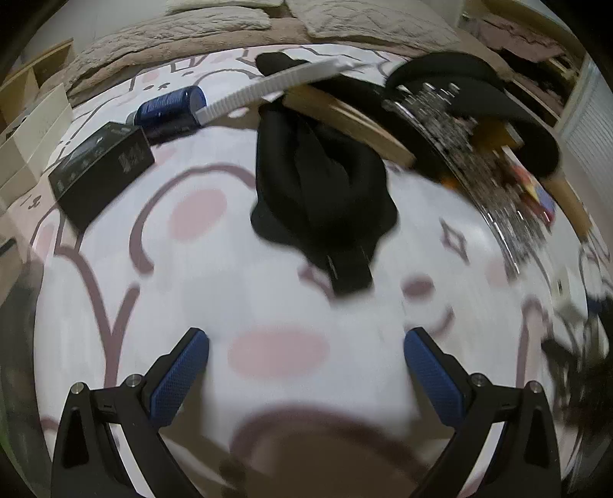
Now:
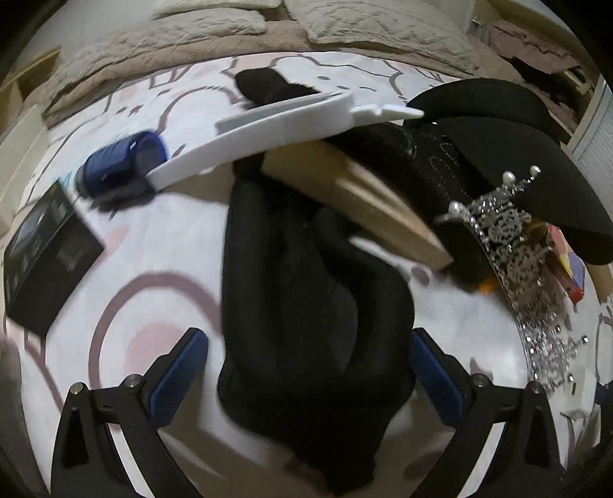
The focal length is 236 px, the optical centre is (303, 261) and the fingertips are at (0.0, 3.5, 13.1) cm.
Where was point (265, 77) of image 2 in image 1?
[278, 57]
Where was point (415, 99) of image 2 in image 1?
[392, 74]
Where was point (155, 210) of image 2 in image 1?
[199, 136]
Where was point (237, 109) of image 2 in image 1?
[255, 81]
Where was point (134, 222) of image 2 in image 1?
[180, 145]
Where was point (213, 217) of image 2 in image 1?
[247, 135]
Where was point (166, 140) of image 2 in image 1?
[205, 95]
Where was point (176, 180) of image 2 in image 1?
[218, 115]
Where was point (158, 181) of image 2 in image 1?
[203, 117]
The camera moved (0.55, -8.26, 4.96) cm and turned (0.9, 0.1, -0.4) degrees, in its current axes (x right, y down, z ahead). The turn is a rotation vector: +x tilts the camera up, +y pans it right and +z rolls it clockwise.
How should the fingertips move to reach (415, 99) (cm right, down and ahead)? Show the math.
In image 1: (392, 74)
Lens distortion: too large to triangulate
Estimated depth ≈ 17.8 cm
Right of the camera ≈ 11.4 cm
Down from the camera ≈ -16.6 cm
From the fingertips = (right, down, depth) - fingertips = (11.4, -16.6, 17.8) - (0.0, 3.5, 13.1) = (11.4, -20.1, 4.7) cm
Between the fingers? no
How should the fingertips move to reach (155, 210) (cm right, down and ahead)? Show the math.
In image 1: (199, 136)
Lens distortion: too large to triangulate
Estimated depth ≈ 14.2 cm
Right of the camera ≈ -10.7 cm
Down from the camera ≈ -3.7 cm
From the fingertips = (right, down, depth) - fingertips = (-10.7, -3.7, 14.2) - (0.0, 3.5, 13.1) = (-10.7, -7.2, 1.1) cm
Between the fingers? no
